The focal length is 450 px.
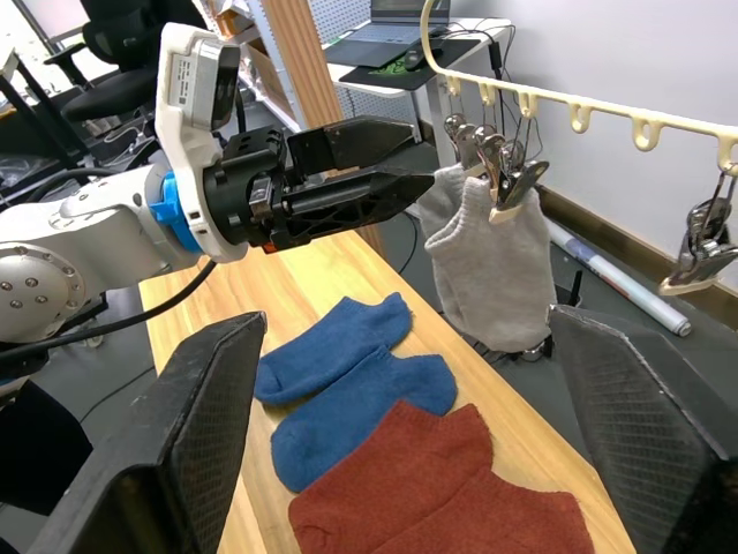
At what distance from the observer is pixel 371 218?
0.227 metres

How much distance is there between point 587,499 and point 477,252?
0.190 metres

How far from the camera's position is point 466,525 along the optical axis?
31.3 cm

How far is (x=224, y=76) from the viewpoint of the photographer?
22.4 centimetres

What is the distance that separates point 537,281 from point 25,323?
1.136ft

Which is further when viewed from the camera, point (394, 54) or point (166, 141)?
point (394, 54)

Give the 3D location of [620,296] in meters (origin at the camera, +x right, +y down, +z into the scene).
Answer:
(0.644, 0.062, 1.131)

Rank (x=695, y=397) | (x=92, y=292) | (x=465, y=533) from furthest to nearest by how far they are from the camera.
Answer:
(x=465, y=533)
(x=92, y=292)
(x=695, y=397)

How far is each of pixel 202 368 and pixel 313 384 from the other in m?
0.371

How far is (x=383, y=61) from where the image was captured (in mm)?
1175

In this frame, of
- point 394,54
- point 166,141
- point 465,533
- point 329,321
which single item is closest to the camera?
point 166,141

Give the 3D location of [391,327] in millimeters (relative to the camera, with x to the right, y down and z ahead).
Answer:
(25, 57, 463)

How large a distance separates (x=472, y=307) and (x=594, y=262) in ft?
3.121

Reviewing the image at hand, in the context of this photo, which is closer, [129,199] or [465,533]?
[129,199]

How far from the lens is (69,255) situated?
242 millimetres

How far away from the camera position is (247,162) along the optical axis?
0.235 meters

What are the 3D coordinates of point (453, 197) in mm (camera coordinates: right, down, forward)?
(67, -57, 350)

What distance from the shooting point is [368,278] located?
1.756ft

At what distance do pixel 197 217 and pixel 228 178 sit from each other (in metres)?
0.026

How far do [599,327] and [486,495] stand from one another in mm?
287

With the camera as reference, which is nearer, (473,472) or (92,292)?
(92,292)

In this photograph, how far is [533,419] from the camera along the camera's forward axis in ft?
1.181

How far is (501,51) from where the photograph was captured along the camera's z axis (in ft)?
3.842
